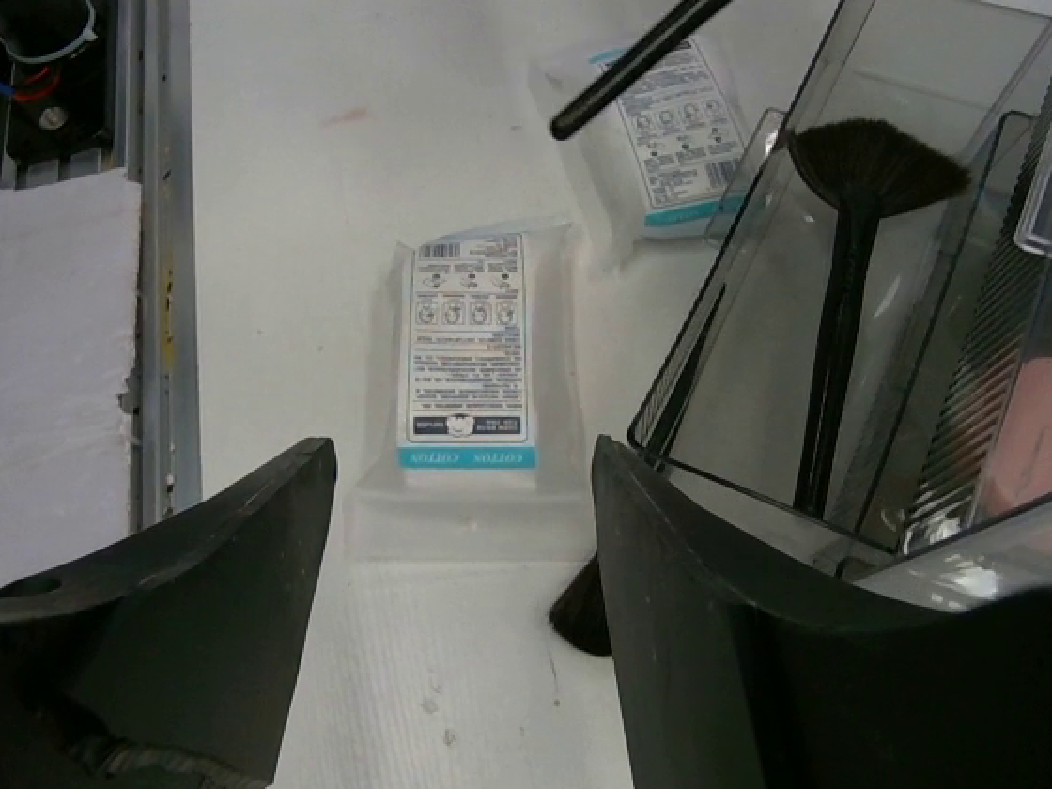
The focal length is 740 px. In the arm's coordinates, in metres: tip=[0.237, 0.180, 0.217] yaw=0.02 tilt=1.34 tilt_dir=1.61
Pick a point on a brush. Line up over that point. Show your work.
Brush: at (865, 168)
Spot straight below the gripper: (523, 608)
Error right in the picture ≈ 0.157 m
Error up in the picture ≈ 0.173 m
Picture right, in the arm's axes = (cos(yaw), sin(yaw)) = (cos(0.02), sin(0.02)) = (1.000, 0.020)
Picture up, in the arm's axes = (-sin(yaw), cos(yaw)) = (-0.020, 1.000)
Move = error right × picture right + error up × picture up = 0.157 × (1.000, 0.020) + 0.173 × (-0.020, 1.000) = (0.154, 0.176) m
Goal = tip + move = (0.237, 0.180) + (0.154, 0.176) = (0.391, 0.356) m
Length of the move = √(0.154² + 0.176²) = 0.234 m
Already lined up (within 0.02 m)? 0.234 ≥ 0.02, so no
